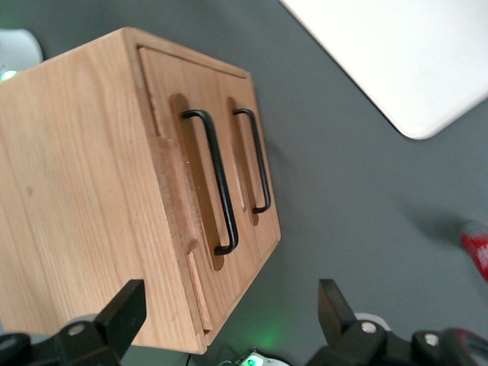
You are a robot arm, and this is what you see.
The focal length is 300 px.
**Question:** In the gripper frame, how far must I translate up or down so I'm aligned with the black handle @ <202, 114>?
**Answer:** Up by 4.1 in

**Question:** In gripper-forward terms, how far away is the black handle @ <202, 114> from the tips?
**Answer:** 6.8 in

